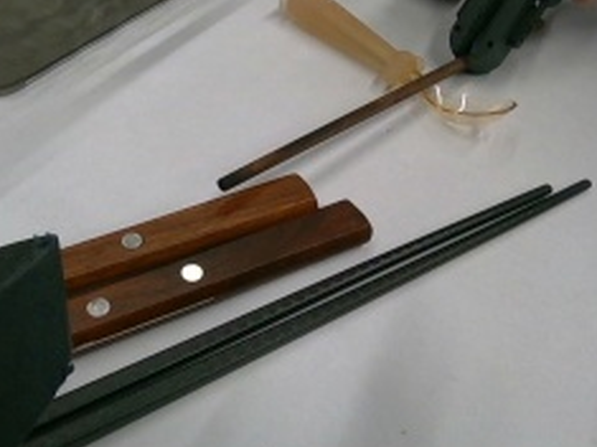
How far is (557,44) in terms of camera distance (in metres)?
0.314

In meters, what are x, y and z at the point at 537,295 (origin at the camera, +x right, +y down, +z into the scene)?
(0.079, 0.024, 0.184)

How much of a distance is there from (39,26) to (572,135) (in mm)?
232

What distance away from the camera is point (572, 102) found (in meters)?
0.274

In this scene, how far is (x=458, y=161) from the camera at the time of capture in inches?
8.89

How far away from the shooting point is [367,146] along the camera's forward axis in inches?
8.77

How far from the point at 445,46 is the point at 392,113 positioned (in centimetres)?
7.7

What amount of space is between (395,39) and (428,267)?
0.502 feet

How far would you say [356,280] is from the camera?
0.571ft

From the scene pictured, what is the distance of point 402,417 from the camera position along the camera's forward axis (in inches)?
5.78

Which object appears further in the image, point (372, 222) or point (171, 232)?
point (372, 222)

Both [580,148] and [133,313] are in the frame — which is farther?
[580,148]

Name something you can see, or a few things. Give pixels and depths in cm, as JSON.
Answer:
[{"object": "thin brown chopstick", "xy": [339, 125], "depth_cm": 21.8}]

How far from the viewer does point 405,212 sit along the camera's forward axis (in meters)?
0.201

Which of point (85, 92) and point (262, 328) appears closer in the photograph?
point (262, 328)

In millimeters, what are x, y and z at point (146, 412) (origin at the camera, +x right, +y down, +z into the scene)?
(-38, 47, 136)

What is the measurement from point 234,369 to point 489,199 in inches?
4.79

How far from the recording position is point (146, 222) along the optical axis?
165mm
